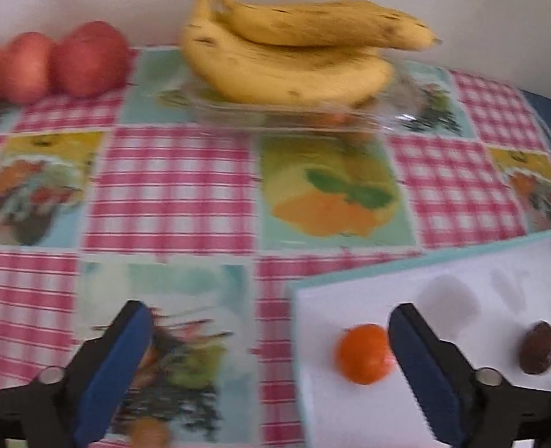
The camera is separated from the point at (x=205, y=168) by 255 millimeters.
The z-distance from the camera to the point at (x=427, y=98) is 332 millimeters.
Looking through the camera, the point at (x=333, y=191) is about 255 millimeters away.
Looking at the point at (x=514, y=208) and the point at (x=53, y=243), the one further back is the point at (x=514, y=208).
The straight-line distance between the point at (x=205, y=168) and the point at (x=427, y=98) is 251 millimeters.
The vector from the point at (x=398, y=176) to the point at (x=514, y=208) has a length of 124 millimeters.
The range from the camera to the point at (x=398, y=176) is 270 millimeters.
